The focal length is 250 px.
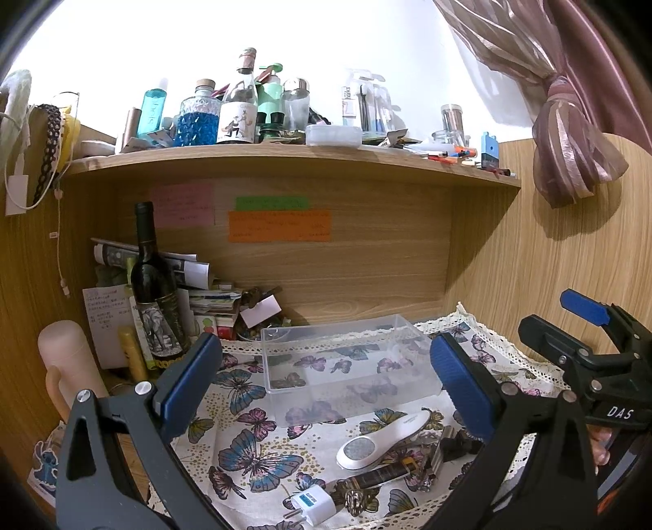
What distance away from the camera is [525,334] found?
11.3cm

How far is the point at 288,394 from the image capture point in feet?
0.87

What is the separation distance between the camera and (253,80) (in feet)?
0.91

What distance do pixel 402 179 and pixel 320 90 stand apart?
0.27m

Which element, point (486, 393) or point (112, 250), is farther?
point (112, 250)

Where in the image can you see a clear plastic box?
(351, 359)

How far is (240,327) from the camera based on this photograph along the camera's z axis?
436 mm

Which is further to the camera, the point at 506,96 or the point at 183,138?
the point at 506,96

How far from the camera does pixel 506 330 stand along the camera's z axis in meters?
0.41

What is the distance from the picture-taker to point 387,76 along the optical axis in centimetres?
48.2

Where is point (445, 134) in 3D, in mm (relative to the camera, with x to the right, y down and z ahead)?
(243, -261, 418)

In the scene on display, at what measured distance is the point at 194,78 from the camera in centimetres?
38.3

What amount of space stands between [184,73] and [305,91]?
0.32 metres

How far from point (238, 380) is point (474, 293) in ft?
1.72

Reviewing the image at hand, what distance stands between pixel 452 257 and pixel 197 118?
0.62 meters

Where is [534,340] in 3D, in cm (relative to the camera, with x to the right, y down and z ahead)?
(12.4, 4.6, 10.5)

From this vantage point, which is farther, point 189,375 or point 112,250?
point 112,250

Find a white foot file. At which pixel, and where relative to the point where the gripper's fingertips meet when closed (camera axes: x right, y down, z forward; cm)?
(379, 440), offset (6.0, 16.3, 9.1)

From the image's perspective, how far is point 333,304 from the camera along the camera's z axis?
558 mm

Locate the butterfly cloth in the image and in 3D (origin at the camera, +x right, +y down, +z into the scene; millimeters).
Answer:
(253, 453), at (-86, 225, 224)

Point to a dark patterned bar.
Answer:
[379, 475]

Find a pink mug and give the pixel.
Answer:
(69,367)

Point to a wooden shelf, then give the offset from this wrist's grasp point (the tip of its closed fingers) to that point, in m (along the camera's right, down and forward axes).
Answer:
[294, 159], offset (-0.039, -0.161, 0.155)
